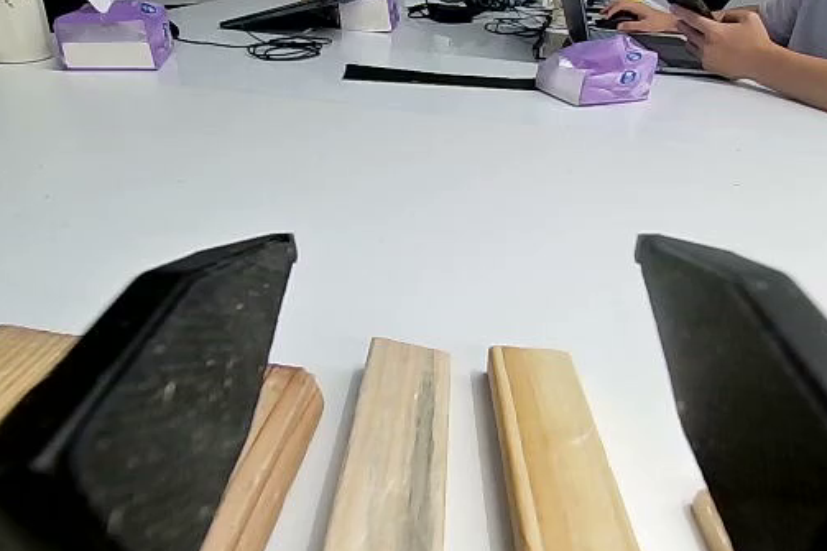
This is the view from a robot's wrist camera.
**Ignore everything else; how wide is the purple tissue box located at (129, 35)? Reply in plain English.**
Approximately 7 cm.

**Could you estimate how far the purple tissue box located at (129, 35) is from the camera? Reply in plain English.**
Roughly 56 cm.

**Tell me how far it is between the board located at (571, 528) and the purple tissue box located at (129, 35). Reply in plain English.**
Around 65 cm, point to point.

